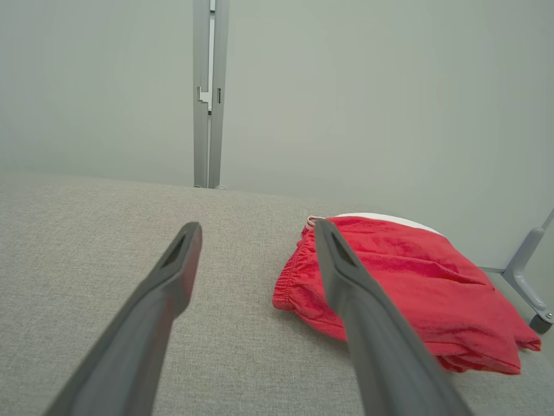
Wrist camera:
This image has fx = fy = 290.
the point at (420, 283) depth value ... 25.0 cm.
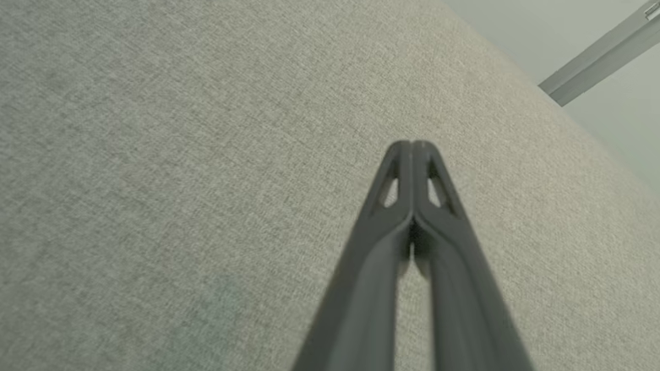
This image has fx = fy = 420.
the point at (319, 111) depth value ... 21.6 cm.
